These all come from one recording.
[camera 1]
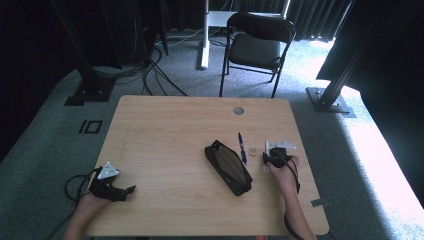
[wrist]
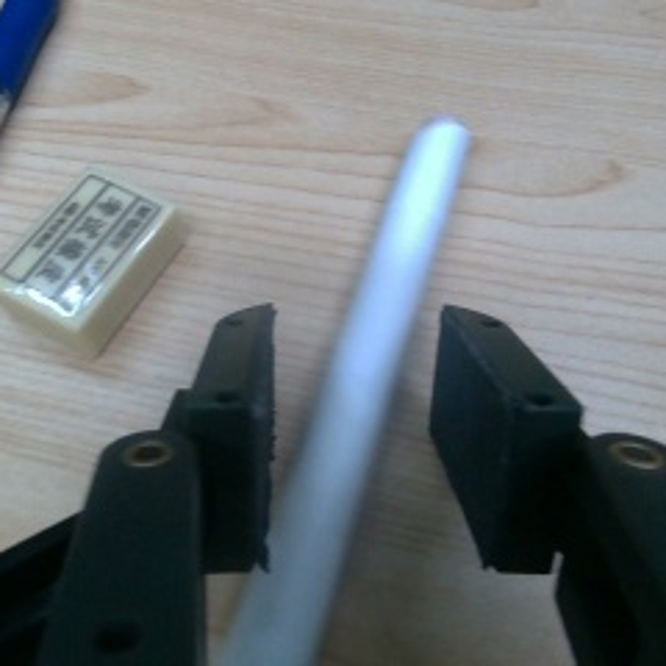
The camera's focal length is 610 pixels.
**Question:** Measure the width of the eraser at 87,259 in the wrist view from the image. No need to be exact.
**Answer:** The eraser at 87,259 in the wrist view: about 2 centimetres.

